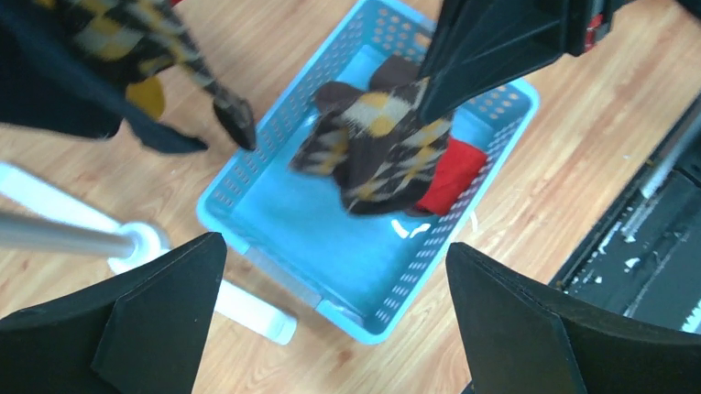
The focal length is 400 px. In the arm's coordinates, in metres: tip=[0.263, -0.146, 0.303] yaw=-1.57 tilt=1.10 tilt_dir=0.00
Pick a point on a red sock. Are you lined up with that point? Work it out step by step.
Red sock: at (462, 161)
Going straight down, the gripper lands at: (334, 273)
Gap right in the image ≈ 0.125 m
Gap up in the image ≈ 0.108 m
Image right, in the arm's axes = (cos(yaw), sin(yaw)) = (cos(-1.57), sin(-1.57)) = (0.001, -1.000)
Image up, in the arm's axes = (-sin(yaw), cos(yaw)) = (1.000, 0.001)
Move = gap right × image right + gap up × image up = 0.125 × (0.001, -1.000) + 0.108 × (1.000, 0.001) = (0.108, -0.125) m
Goal = tip + move = (0.263, -0.146) + (0.108, -0.125) = (0.371, -0.271) m
Length of the move = √(0.108² + (-0.125)²) = 0.165 m
Lined up (within 0.02 m)? 0.165 ≥ 0.02, so no
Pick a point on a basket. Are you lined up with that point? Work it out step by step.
Basket: at (354, 262)
Going straight down, the gripper lands at: (334, 273)
Gap right in the image ≈ 0.021 m
Gap up in the image ≈ 0.012 m
Image right, in the arm's axes = (cos(yaw), sin(yaw)) = (cos(-1.57), sin(-1.57)) = (0.001, -1.000)
Image up, in the arm's axes = (-sin(yaw), cos(yaw)) = (1.000, 0.001)
Move = gap right × image right + gap up × image up = 0.021 × (0.001, -1.000) + 0.012 × (1.000, 0.001) = (0.012, -0.021) m
Goal = tip + move = (0.263, -0.146) + (0.012, -0.021) = (0.275, -0.167) m
Length of the move = √(0.012² + (-0.021)²) = 0.024 m
Lined up (within 0.02 m)? 0.024 ≥ 0.02, so no
